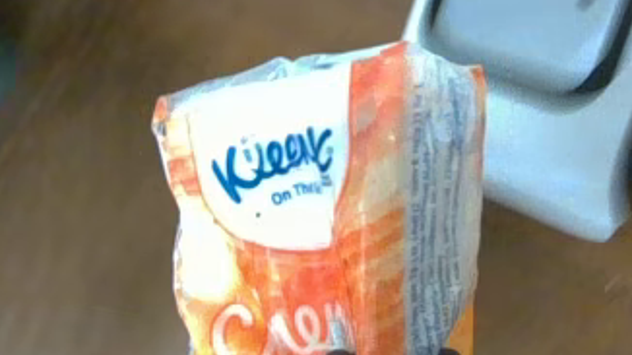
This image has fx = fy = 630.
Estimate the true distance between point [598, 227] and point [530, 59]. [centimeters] Around 7.1 cm.
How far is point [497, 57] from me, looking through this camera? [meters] Around 0.197 m.
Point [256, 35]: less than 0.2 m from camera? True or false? False.
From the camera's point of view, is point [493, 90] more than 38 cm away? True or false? False.
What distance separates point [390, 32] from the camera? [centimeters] Around 31.3 cm.
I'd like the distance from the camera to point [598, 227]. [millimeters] Around 218 mm.
